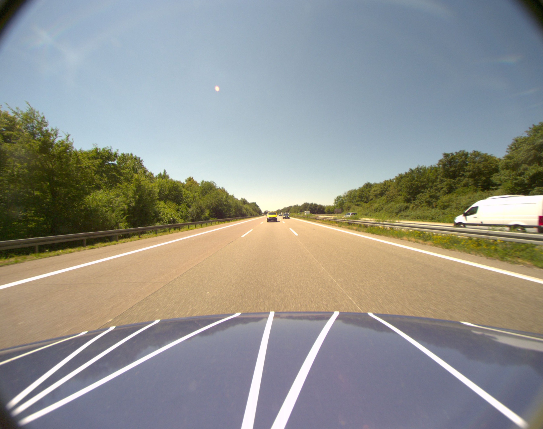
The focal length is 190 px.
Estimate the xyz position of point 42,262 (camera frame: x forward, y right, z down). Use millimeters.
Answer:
(7305, -8803, 1766)

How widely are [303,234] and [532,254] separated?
32.8 feet

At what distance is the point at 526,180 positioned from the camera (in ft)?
79.7

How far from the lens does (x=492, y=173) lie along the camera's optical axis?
1401 inches

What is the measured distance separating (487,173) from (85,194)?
189 ft

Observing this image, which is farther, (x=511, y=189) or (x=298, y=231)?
(x=511, y=189)

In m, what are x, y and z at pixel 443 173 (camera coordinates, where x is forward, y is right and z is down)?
(40.38, 36.24, -9.03)

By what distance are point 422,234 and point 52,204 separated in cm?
2195

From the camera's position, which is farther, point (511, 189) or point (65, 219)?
point (511, 189)

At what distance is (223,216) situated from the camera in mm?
47823

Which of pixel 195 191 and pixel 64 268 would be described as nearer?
pixel 64 268

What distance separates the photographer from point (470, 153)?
124 ft

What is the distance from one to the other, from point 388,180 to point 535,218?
62.5m

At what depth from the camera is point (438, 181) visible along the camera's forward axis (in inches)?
1737

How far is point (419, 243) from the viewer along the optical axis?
925 centimetres

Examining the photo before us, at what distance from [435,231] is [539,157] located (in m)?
30.0

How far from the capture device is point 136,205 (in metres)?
18.5

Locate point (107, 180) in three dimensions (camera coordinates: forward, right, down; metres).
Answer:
(23.44, -20.28, -4.47)

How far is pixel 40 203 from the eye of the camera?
37.1 feet

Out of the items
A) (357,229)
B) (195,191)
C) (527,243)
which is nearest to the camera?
(527,243)

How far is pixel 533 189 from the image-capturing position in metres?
24.0

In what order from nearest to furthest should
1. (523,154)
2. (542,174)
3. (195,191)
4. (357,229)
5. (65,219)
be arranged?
(65,219)
(357,229)
(542,174)
(523,154)
(195,191)

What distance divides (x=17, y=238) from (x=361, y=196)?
83.0 m
